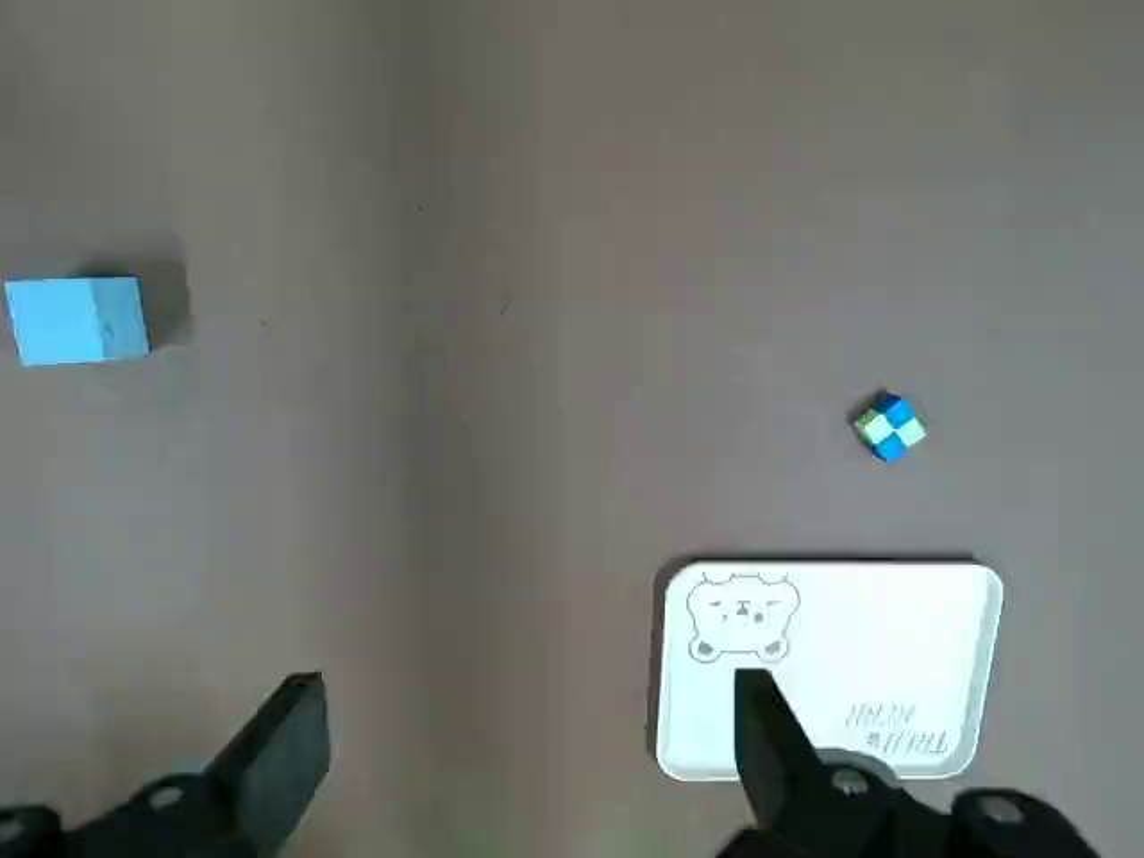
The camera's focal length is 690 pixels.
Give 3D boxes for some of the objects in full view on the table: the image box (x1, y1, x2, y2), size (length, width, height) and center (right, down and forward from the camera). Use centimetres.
1. blue cube: [5, 277, 150, 366], [6.1, 5.9, 6.6], [-35.9, -8.1, 51.1] cm
2. small checkered cube: [854, 393, 926, 463], [4.7, 4.6, 1.7], [26.5, -0.2, 57.6] cm

